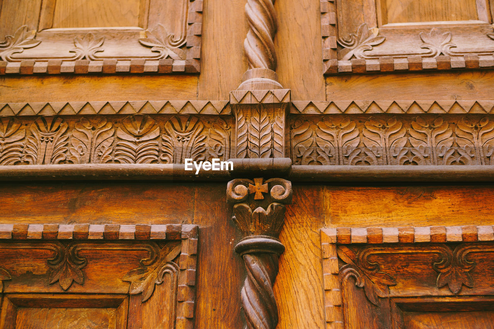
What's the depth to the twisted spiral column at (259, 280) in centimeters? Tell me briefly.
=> In this image, the depth of the twisted spiral column at (259, 280) is roughly 113.0cm.
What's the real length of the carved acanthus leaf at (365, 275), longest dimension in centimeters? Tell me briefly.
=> The longest side of the carved acanthus leaf at (365, 275) is approximately 12.8cm.
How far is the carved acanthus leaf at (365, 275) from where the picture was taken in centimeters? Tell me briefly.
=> In camera coordinates, the carved acanthus leaf at (365, 275) has a depth of 119.1cm.
